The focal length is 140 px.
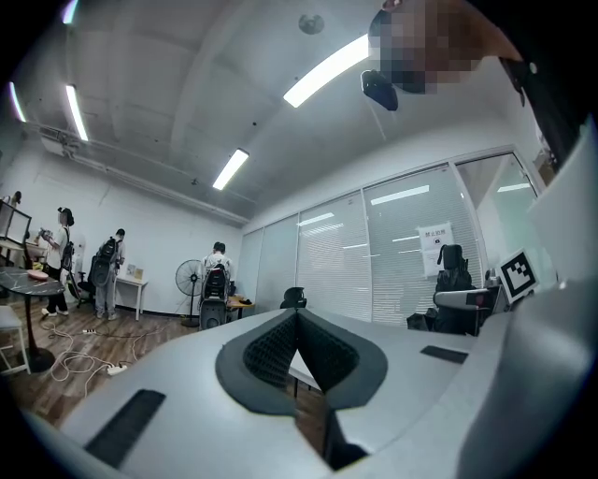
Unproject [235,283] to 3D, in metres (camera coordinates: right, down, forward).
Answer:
(-1.641, 1.183, 3.473)

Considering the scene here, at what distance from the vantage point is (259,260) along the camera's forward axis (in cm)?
291.3

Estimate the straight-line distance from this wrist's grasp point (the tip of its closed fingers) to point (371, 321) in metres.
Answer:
1.55

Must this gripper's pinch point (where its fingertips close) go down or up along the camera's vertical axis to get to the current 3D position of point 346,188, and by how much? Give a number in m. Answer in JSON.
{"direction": "up", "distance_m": 0.759}

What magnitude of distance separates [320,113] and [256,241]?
2803 mm

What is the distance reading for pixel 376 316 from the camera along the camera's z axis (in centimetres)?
121.0

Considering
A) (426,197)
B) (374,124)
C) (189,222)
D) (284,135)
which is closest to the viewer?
(426,197)

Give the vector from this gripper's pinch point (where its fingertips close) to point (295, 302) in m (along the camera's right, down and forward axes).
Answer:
(-0.033, 0.678, 1.436)

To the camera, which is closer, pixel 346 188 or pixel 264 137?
pixel 346 188

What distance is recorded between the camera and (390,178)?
1404 millimetres

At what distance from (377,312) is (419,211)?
43.22 inches

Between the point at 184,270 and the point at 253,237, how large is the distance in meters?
1.78

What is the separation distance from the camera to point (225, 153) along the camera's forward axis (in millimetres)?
2602

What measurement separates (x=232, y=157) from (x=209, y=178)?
6.858 feet

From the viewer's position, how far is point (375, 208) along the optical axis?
1502 mm

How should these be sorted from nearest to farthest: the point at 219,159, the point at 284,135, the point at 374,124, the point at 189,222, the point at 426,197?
the point at 426,197, the point at 374,124, the point at 284,135, the point at 219,159, the point at 189,222

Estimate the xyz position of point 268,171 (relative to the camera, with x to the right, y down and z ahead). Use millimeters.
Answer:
(-686, -1587, 3085)

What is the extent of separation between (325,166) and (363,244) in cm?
150.2

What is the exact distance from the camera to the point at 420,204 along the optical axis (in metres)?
1.14

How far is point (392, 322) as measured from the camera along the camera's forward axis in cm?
108.6

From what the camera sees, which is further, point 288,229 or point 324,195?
point 288,229

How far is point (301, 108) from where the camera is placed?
1713 mm

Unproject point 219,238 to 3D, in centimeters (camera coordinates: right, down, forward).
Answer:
(-211.1, -3.3, 349.8)

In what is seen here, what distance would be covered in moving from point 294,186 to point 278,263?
1503 mm

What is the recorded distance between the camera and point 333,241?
5.910 ft

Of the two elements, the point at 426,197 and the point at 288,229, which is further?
the point at 288,229

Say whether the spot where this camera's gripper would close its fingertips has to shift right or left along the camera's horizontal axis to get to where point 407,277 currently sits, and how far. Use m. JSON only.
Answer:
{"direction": "right", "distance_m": 1.025}
